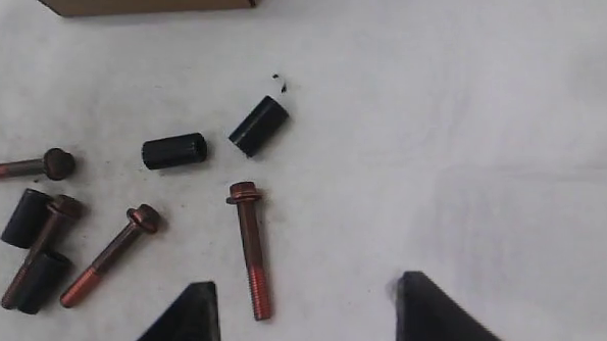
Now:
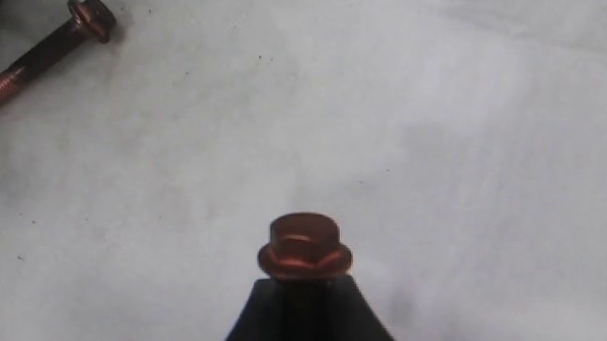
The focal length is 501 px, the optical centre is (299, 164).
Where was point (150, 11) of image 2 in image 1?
[182, 205]
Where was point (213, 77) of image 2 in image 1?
[230, 243]
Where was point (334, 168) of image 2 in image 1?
[328, 297]
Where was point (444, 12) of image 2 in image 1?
[387, 165]
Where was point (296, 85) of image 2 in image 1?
[290, 237]
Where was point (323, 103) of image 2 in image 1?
[312, 247]
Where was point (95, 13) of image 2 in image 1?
[144, 216]
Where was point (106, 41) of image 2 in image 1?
[155, 232]
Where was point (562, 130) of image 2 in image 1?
[501, 235]
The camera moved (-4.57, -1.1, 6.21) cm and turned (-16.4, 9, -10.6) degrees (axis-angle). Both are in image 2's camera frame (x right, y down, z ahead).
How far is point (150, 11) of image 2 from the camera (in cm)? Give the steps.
Same point in image 1: (182, 205)
Lens distortion: small
Without the rotation = (182, 205) rotated by (16.4, -9, 10.6) degrees = (99, 27)
Parallax in x = 99 - 150 = -51 px
Pixels from centre = 99 - 299 = -200 px
Depth = (focal length * move right - pixels from centre * move ahead) / parallax = (501 * (-4.57) - (-200) * 6.21) / (-51) = (-2289.57 - (-1242)) / (-51) = -1047.57 / (-51) = 20.5 cm
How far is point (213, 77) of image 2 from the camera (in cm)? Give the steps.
Same point in image 1: (230, 243)
Lens distortion: small
Without the rotation = (230, 243) rotated by (16.4, -9, 10.6) degrees = (147, 77)
Parallax in x = 147 - 213 = -66 px
Pixels from centre = 147 - 299 = -152 px
Depth = (focal length * move right - pixels from centre * move ahead) / parallax = (501 * (-4.57) - (-152) * 6.21) / (-66) = (-2289.57 - (-943.92)) / (-66) = -1345.65 / (-66) = 20.4 cm
